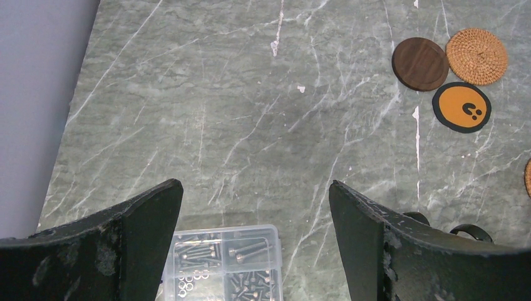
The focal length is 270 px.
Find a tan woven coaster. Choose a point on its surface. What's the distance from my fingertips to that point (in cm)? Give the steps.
Where the fingertips would meet: pixel (253, 184), depth: about 14.9 cm
Tan woven coaster: pixel (476, 53), depth: about 42.8 cm
Ahead = object depth - fingertip depth = 42.8 - 14.9 = 27.9 cm
Right of the fingertips: about 34.6 cm
Down from the fingertips: about -17.5 cm
Distance = sqrt(ahead^2 + right^2 + down^2) = sqrt(27.9^2 + 34.6^2 + (-17.5)^2) = 47.8 cm
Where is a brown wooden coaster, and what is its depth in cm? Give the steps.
Pixel: (419, 59)
Edges: (394, 51), (446, 77)
Apparent size = sqrt((446 - 394)^2 + (77 - 51)^2) = 58 px
Actual size: about 9.0 cm
Depth = focal length * actual size / apparent size = 270 * 9.0 / 58 = 41.9 cm
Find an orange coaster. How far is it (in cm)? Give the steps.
Pixel: (461, 103)
Edges: (436, 91), (487, 121)
Apparent size = sqrt((487 - 436)^2 + (121 - 91)^2) = 59 px
Actual size: about 8.8 cm
Depth = focal length * actual size / apparent size = 270 * 8.8 / 59 = 40.3 cm
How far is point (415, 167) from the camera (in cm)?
38.9
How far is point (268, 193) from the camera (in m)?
0.370
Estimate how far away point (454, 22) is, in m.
0.442
